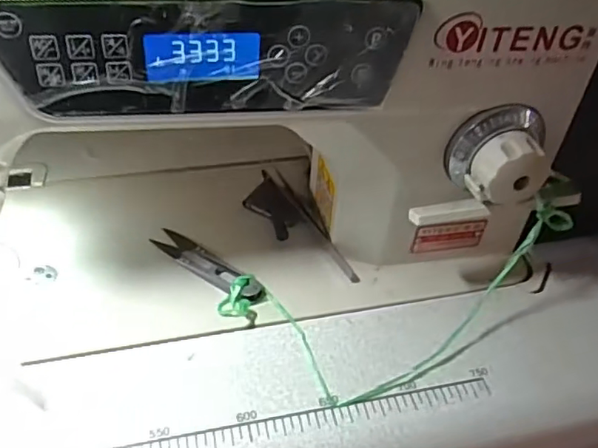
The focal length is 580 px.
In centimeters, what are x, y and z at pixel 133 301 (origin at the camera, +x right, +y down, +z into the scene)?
(-11.2, 5.2, 39.4)

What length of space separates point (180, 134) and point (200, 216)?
0.089 m

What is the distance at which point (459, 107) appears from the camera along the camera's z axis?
1.135ft

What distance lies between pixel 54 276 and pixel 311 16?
0.256 metres

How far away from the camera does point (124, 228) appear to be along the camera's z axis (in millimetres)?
443

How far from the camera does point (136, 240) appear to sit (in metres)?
0.432

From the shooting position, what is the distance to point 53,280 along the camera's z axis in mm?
403

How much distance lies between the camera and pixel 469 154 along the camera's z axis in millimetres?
357

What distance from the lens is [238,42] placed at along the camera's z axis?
0.292 metres

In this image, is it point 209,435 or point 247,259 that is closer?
point 209,435

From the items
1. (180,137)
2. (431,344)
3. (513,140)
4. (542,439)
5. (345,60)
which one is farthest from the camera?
(542,439)

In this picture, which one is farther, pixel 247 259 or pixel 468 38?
pixel 247 259

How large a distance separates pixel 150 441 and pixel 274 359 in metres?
0.088

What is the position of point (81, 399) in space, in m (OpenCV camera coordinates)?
(-0.125, 0.101, 0.333)

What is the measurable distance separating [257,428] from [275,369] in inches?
1.57

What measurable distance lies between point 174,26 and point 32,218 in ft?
0.795

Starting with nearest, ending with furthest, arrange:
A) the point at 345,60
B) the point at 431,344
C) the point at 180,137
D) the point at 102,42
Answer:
1. the point at 102,42
2. the point at 345,60
3. the point at 431,344
4. the point at 180,137

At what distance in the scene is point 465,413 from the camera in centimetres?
34.8

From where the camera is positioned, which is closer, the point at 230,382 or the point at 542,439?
the point at 230,382

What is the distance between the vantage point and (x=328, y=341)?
1.242ft

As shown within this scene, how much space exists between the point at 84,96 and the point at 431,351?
25.5 cm

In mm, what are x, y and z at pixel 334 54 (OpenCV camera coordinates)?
(18, -88, 301)

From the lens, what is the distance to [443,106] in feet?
1.126
